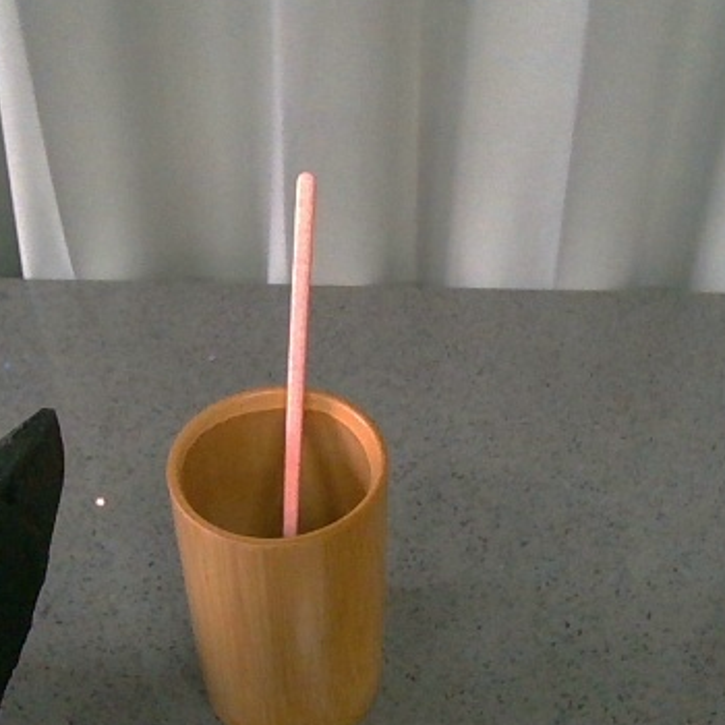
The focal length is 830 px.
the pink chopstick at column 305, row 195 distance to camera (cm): 32.9
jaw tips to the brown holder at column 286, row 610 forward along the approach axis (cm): 11.4
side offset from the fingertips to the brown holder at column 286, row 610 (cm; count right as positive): -1.9
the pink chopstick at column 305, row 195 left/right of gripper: left
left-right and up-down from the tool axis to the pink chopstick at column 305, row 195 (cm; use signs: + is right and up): -1.4, -7.7
